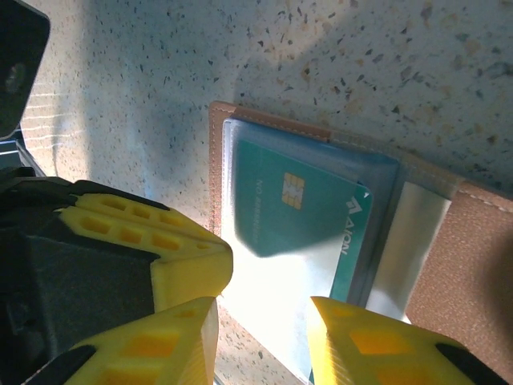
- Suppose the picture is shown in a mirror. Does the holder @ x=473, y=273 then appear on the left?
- yes
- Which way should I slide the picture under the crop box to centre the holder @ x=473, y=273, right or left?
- left
